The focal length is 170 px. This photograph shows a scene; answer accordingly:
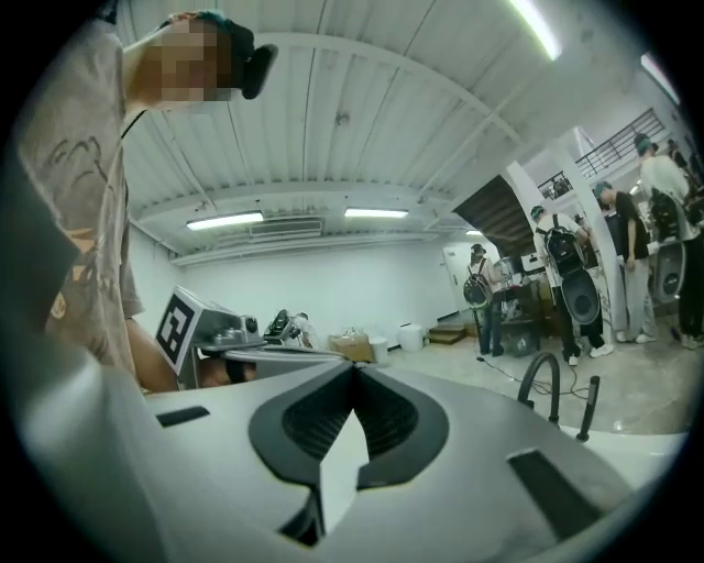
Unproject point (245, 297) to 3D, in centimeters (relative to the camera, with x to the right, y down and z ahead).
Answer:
(-217.7, 40.2, 299.3)

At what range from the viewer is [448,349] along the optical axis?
2.610 metres

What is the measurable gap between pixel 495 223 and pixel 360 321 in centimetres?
376.3

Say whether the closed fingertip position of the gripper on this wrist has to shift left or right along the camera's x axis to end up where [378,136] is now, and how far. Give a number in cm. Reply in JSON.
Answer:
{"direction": "right", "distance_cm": 29.6}

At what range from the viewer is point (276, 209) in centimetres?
247.8

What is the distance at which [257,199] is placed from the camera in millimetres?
2139

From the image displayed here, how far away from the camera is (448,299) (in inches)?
164.39

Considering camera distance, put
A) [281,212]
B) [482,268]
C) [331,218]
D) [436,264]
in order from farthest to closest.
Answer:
[436,264], [331,218], [281,212], [482,268]

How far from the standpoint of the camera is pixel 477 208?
2.932 metres

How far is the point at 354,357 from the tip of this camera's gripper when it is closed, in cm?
264.8

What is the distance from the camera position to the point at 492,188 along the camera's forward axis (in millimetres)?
2429

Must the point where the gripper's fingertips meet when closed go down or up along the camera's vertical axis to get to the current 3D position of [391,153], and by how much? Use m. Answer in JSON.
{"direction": "up", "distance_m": 1.661}

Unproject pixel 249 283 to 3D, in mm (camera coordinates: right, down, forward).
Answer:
(-2139, 114, 3065)

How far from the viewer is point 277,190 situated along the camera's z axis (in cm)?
191.5

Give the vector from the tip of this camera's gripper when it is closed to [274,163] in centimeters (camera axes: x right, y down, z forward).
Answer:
(-94.1, -142.1, 153.5)

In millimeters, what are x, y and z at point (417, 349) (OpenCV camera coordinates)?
(1277, 1438, 3058)

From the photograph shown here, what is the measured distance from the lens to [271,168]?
5.592 ft

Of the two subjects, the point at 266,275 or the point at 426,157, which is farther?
the point at 266,275

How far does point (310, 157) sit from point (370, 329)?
10.002 feet

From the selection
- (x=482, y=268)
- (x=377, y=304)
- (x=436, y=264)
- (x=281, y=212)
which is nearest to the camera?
(x=482, y=268)

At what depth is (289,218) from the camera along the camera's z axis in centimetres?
254.6

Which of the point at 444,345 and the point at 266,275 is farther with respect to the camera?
the point at 266,275

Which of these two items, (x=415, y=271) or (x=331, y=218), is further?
(x=415, y=271)

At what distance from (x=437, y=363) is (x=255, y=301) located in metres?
3.441

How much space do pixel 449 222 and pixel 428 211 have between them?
3.108ft

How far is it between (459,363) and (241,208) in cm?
399.7

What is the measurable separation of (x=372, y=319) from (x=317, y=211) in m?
2.428
